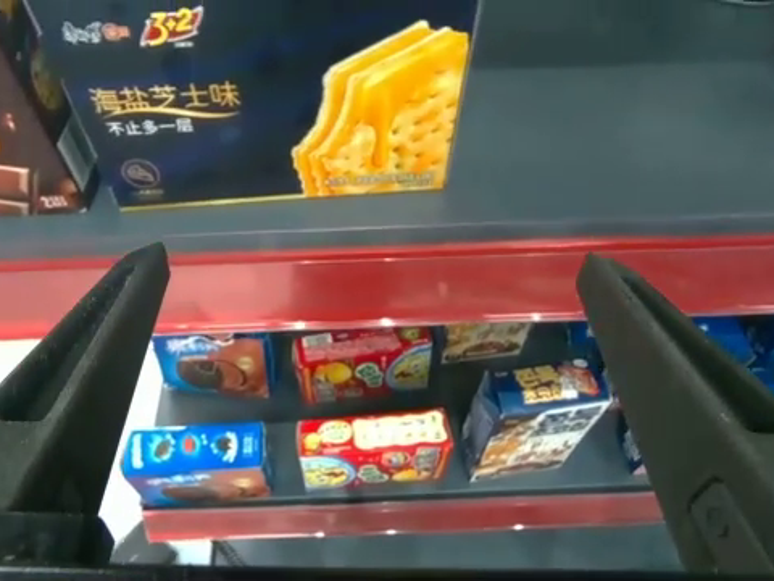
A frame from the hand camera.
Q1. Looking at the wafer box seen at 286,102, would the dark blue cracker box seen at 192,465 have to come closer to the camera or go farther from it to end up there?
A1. closer

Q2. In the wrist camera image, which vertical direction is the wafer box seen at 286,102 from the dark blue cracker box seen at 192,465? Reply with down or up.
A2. up

